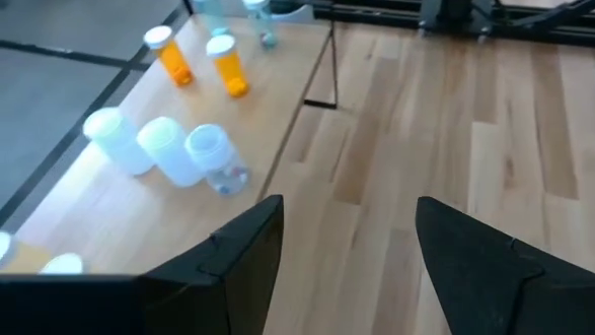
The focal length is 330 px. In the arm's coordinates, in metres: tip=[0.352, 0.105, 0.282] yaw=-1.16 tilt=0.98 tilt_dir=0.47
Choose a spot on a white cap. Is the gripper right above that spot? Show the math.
White cap: at (158, 36)
Going straight down, the gripper lands: below the picture
Gap right in the picture ≈ -0.184 m
Gap up in the picture ≈ 0.236 m
Picture right, in the arm's axes = (cos(yaw), sin(yaw)) = (cos(-1.16), sin(-1.16)) = (0.399, -0.917)
Picture up, in the arm's axes = (-sin(yaw), cos(yaw)) = (0.917, 0.399)
Move = gap right × picture right + gap up × picture up = -0.184 × (0.399, -0.917) + 0.236 × (0.917, 0.399) = (0.143, 0.263) m
Target = tip + move = (0.352, 0.105) + (0.143, 0.263) = (0.495, 0.368) m
Length of the move = √(0.143² + 0.263²) = 0.299 m
Lined up (within 0.02 m)? 0.299 ≥ 0.02, so no
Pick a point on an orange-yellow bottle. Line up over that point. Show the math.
Orange-yellow bottle: at (221, 50)
Going straight down, the gripper lands: below the picture
Gap right in the picture ≈ -0.115 m
Gap up in the picture ≈ 0.208 m
Picture right, in the arm's axes = (cos(yaw), sin(yaw)) = (cos(-1.16), sin(-1.16)) = (0.399, -0.917)
Picture up, in the arm's axes = (-sin(yaw), cos(yaw)) = (0.917, 0.399)
Move = gap right × picture right + gap up × picture up = -0.115 × (0.399, -0.917) + 0.208 × (0.917, 0.399) = (0.145, 0.188) m
Target = tip + move = (0.352, 0.105) + (0.145, 0.188) = (0.497, 0.293) m
Length of the move = √(0.145² + 0.188²) = 0.237 m
Lined up before the move (within 0.02 m)? 0.237 ≥ 0.02, so no
